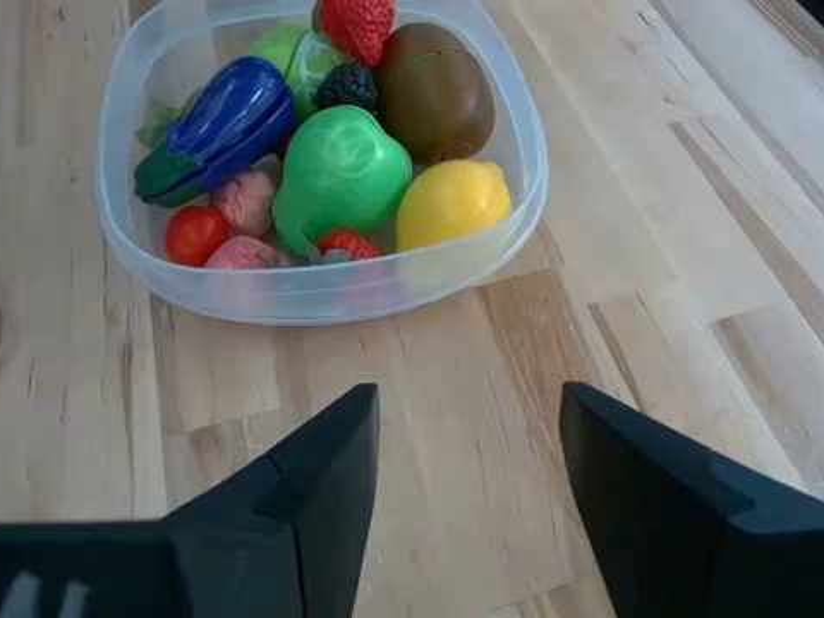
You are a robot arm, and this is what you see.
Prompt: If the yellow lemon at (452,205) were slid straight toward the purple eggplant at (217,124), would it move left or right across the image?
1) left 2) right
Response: 1) left

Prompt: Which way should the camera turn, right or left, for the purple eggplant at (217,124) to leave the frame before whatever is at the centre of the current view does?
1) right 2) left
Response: 1) right

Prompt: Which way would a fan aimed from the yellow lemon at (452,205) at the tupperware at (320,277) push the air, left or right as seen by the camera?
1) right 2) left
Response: 2) left

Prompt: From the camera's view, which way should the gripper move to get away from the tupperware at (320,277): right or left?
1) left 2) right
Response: 2) right

